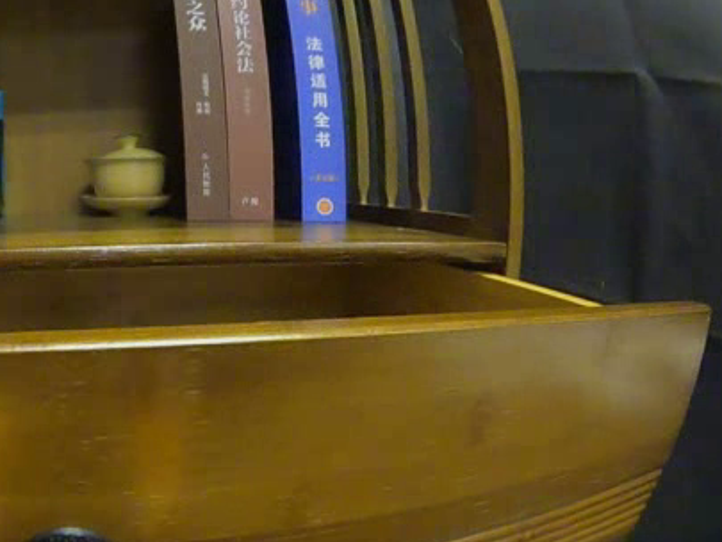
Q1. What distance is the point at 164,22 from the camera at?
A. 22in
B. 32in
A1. A. 22in

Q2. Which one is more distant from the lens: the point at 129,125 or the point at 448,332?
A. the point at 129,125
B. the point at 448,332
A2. A. the point at 129,125

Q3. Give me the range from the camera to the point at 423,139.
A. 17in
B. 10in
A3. A. 17in

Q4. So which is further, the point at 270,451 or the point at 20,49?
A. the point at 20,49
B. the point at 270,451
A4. A. the point at 20,49

